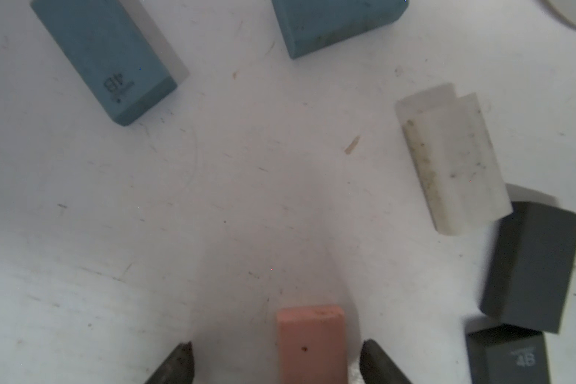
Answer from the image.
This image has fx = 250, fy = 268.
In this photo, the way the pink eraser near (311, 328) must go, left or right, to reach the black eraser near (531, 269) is right.
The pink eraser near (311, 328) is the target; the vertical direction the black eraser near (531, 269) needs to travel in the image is down.
